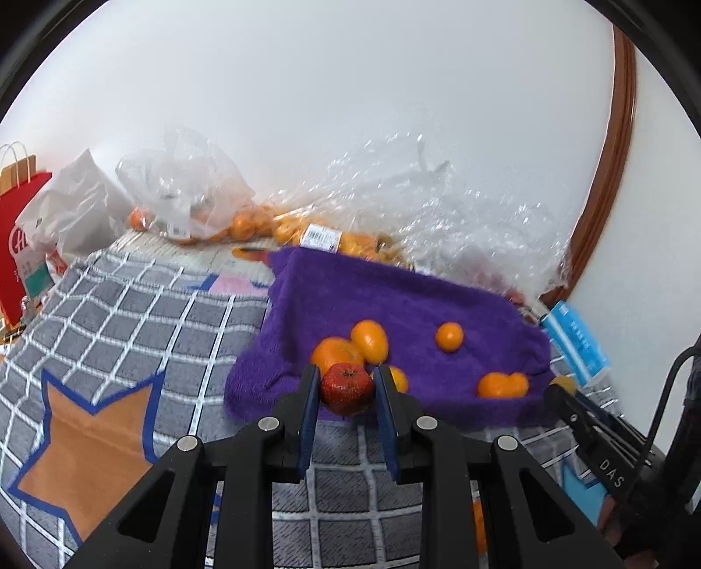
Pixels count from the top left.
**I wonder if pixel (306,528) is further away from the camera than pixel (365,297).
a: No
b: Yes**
a

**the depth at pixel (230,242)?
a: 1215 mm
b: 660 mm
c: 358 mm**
c

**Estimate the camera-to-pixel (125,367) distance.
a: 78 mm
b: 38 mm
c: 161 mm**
c

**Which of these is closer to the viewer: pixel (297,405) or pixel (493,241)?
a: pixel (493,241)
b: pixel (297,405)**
b

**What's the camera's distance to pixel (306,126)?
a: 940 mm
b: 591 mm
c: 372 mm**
c

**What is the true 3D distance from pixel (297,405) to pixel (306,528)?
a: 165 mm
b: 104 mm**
b

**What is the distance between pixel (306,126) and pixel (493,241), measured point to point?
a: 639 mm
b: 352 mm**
b

